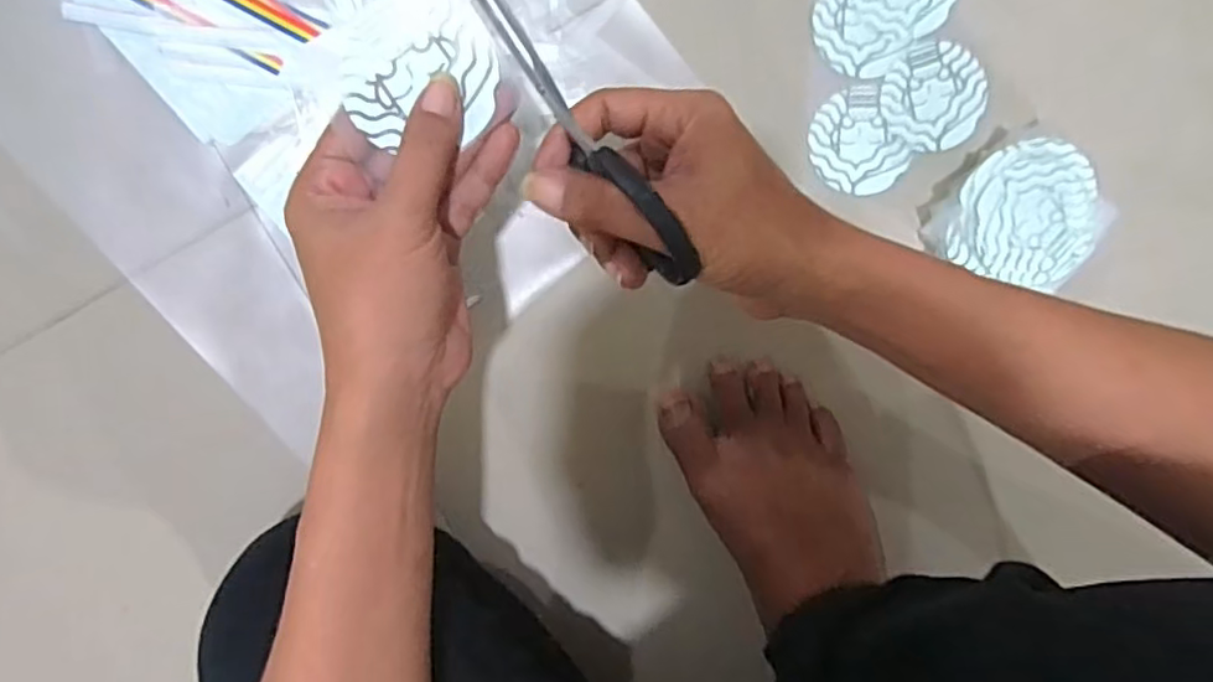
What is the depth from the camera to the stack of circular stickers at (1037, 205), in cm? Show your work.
Edge pixels: (1060, 138), (1003, 282)
Actual span parallel to the image plane ~ 9.9 cm
Apparent span = sqrt((1060 - 1003)**2 + (282 - 138)**2) = 155 px
Focal length ~ 780 px
Depth = focal length * actual span / apparent span = 780 * 9.9 / 155 = 49.8 cm
